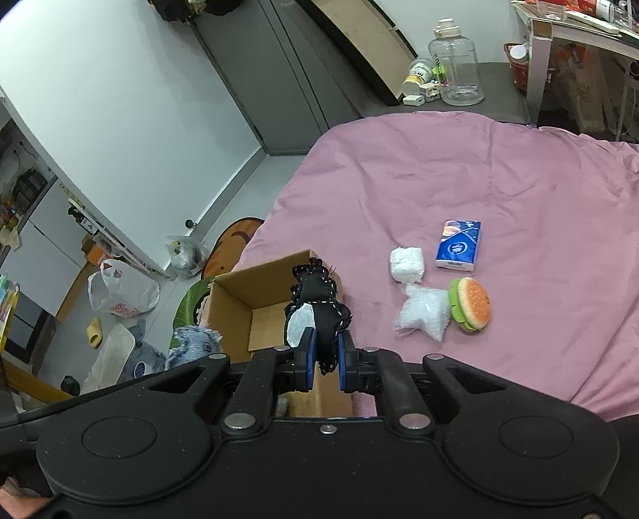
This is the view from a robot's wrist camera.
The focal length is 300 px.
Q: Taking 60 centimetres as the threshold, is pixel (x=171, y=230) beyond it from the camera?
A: Yes.
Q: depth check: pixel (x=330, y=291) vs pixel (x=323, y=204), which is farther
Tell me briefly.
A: Pixel (x=323, y=204) is farther.
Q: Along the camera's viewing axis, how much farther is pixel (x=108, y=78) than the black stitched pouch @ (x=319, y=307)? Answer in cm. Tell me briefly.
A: 64 centimetres behind.
